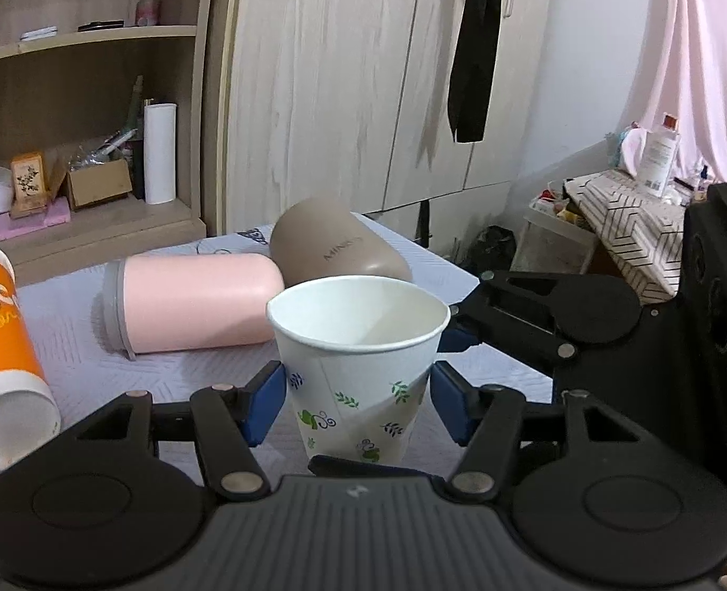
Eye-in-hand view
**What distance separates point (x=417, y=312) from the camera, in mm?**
167 mm, roughly.

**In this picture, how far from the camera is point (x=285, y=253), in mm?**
278 mm from the camera.

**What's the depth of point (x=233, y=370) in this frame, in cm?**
I'd say 23.5 cm.

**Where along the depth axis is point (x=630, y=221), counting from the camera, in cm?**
About 55.3 cm.

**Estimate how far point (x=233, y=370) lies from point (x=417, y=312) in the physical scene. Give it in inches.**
Around 5.2 in, point to point.

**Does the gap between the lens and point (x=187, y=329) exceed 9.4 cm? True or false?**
True.

